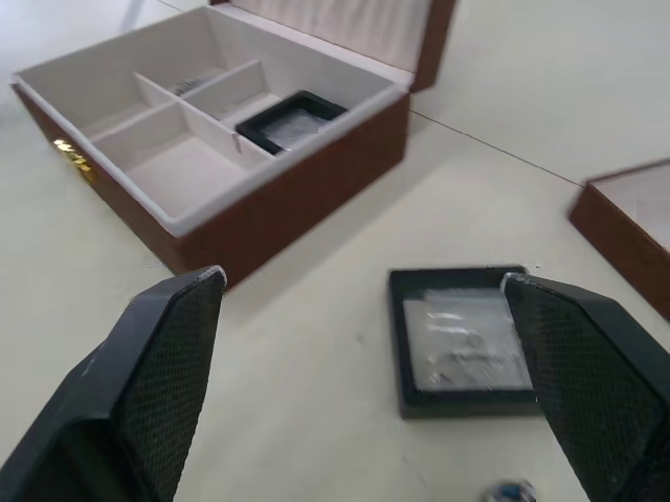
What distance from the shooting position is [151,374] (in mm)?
63

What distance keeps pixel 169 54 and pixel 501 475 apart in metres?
0.373

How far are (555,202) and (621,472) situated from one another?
8.62 inches

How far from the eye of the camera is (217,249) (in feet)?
0.649

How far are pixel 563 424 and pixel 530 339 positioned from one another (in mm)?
19

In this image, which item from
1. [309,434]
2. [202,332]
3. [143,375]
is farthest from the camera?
[309,434]

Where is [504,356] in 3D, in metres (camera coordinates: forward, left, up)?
(0.187, -0.078, -0.047)

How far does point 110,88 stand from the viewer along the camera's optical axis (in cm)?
32.0

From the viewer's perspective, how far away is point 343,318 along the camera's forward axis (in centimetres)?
20.7

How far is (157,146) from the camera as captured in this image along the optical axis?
0.297 metres

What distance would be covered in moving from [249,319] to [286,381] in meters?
0.040

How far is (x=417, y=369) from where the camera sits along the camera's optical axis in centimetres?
18.2

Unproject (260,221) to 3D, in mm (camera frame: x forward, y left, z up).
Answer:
(209, 37, 16)

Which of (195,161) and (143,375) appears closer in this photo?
(143,375)

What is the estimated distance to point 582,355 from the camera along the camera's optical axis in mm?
73

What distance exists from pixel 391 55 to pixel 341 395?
0.221 metres

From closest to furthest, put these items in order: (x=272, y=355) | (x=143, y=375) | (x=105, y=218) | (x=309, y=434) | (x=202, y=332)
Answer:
(x=143, y=375) → (x=202, y=332) → (x=309, y=434) → (x=272, y=355) → (x=105, y=218)

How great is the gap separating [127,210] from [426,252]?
0.553ft

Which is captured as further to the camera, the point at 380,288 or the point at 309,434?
the point at 380,288

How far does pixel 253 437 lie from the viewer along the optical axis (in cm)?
17.1

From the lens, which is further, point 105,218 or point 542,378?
point 105,218

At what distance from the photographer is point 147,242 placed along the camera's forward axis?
0.234 meters

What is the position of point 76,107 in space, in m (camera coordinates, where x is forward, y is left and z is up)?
(0.310, 0.197, 0.112)
